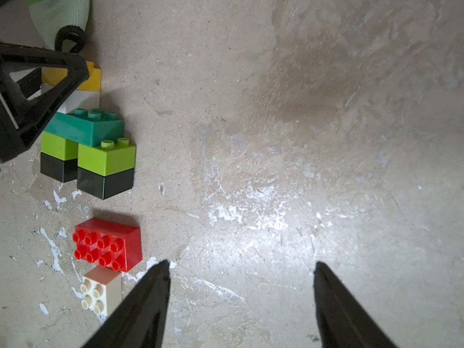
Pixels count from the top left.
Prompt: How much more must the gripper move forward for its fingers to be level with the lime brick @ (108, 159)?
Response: 10.2cm

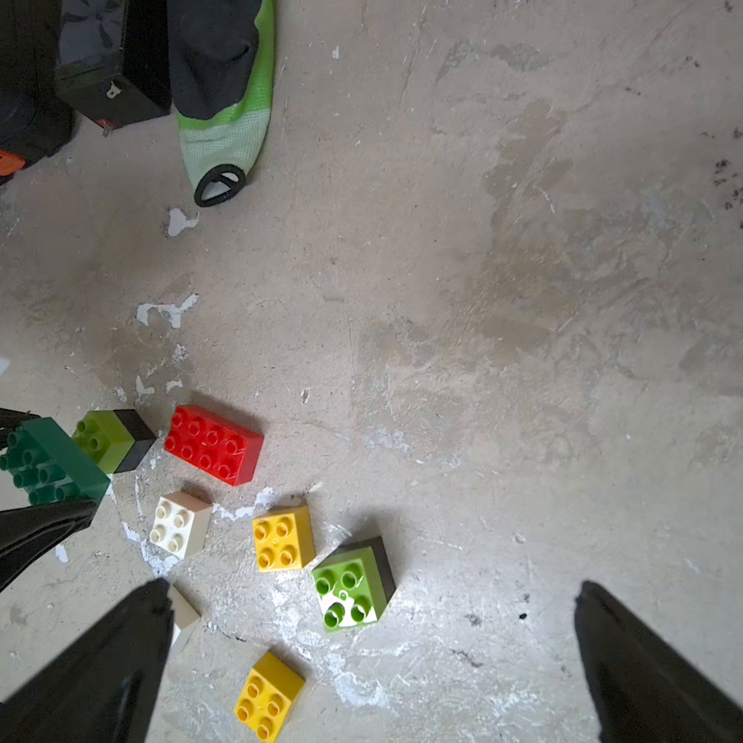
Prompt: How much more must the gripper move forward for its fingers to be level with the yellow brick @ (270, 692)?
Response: 8.6cm

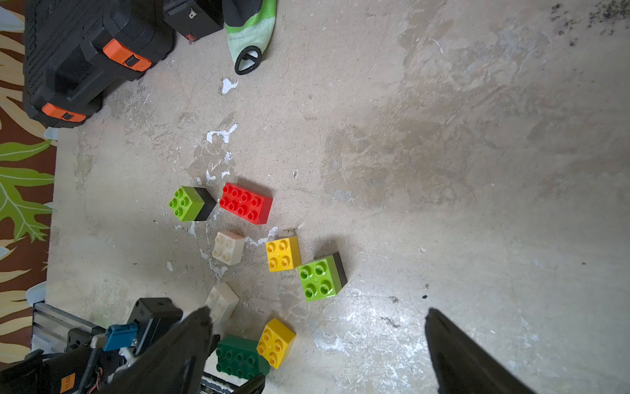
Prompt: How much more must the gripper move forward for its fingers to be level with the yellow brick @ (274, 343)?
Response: 8.5cm

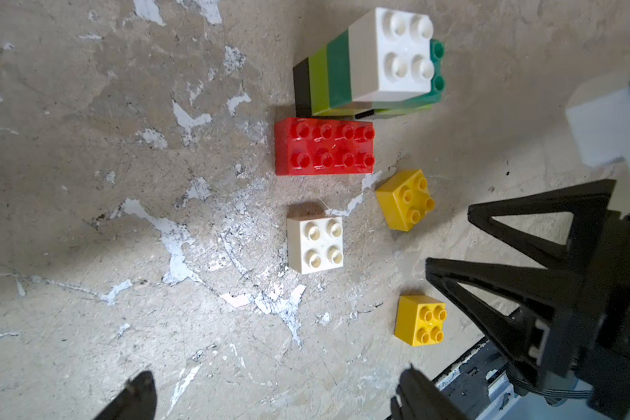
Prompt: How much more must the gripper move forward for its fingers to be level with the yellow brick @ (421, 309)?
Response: 12.1cm

